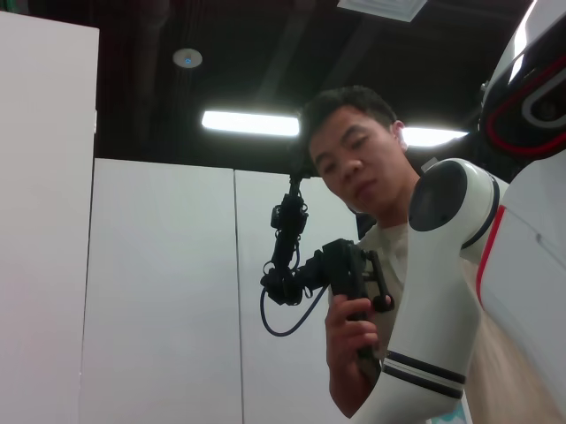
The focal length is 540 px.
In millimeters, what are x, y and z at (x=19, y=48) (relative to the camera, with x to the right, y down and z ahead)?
(-410, -266, 866)

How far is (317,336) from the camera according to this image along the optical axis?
1.372m

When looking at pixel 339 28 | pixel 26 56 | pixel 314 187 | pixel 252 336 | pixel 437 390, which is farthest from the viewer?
pixel 339 28

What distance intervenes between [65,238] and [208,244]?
63.5cm

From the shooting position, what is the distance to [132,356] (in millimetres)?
1212

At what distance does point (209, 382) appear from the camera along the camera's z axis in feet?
4.058

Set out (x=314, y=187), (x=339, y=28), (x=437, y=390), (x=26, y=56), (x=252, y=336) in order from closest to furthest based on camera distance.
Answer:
1. (x=437, y=390)
2. (x=26, y=56)
3. (x=252, y=336)
4. (x=314, y=187)
5. (x=339, y=28)

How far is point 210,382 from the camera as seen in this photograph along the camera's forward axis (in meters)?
1.238

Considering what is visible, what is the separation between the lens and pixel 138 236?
4.420 ft

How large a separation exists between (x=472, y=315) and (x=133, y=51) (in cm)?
325.1

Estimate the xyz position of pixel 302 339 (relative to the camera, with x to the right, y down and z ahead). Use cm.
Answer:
(6.3, 31.4, 135.5)

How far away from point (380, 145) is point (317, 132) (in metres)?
0.113

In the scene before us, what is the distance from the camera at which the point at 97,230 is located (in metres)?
1.325

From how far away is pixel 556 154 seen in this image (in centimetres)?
29.9

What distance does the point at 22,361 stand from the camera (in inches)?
27.37

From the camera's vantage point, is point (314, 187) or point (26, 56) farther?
point (314, 187)

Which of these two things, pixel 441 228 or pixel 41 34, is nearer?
pixel 441 228

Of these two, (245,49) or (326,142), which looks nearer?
(326,142)

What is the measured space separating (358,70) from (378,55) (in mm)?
186

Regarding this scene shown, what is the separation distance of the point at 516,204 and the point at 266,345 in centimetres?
103.5

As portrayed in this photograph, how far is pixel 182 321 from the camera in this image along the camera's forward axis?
4.204ft

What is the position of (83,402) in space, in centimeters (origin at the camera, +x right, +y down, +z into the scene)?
(-40.6, 39.5, 114.3)

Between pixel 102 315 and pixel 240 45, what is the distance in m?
2.574
